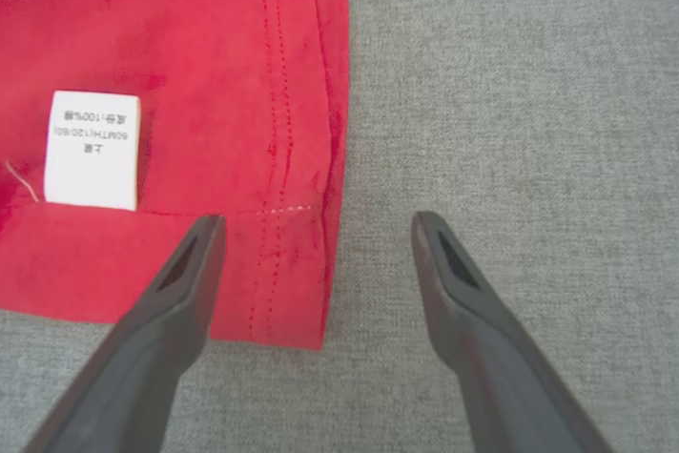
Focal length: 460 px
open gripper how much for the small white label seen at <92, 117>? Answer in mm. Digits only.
26
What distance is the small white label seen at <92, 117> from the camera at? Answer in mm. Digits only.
131
